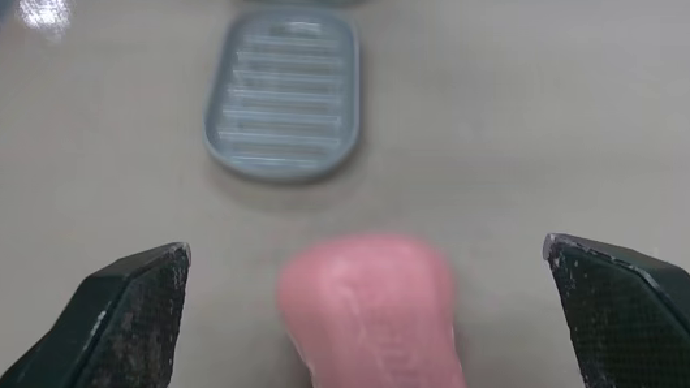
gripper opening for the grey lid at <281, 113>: 6 cm
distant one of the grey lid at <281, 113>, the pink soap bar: the grey lid
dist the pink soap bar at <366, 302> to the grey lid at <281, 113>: 10 cm
